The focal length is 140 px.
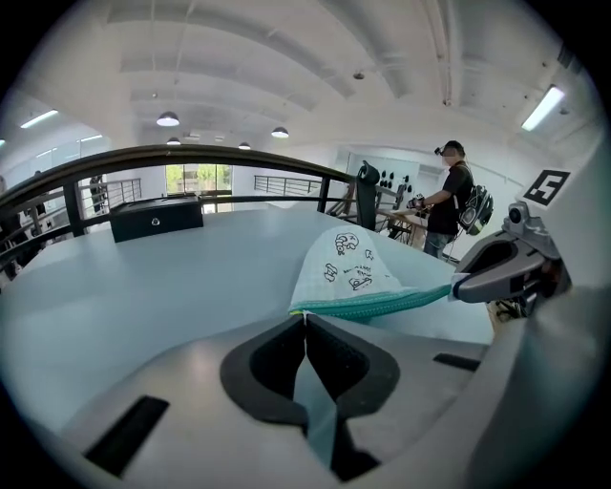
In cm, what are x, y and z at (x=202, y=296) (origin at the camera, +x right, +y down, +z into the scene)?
(-13.5, 6.9, 16.2)

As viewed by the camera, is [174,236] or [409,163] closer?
[174,236]

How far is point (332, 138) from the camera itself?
13.093 ft

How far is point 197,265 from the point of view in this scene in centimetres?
21.6

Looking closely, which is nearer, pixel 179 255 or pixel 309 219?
pixel 179 255

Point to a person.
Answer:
(449,196)

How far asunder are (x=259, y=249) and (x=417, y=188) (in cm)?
519.9

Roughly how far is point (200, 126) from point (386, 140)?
19.717 ft

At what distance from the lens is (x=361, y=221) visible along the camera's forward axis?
1072 mm

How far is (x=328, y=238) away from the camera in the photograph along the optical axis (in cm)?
22.8

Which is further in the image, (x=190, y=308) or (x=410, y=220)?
(x=410, y=220)

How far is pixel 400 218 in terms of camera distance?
137.1 cm

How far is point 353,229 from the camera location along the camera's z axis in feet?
0.751

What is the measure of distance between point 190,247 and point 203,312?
0.613 ft

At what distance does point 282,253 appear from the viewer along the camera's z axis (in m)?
0.304

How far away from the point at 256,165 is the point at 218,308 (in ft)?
2.237

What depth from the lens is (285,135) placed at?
12.621 feet

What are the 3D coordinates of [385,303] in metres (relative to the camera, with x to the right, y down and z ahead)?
(0.085, 0.063, 0.137)
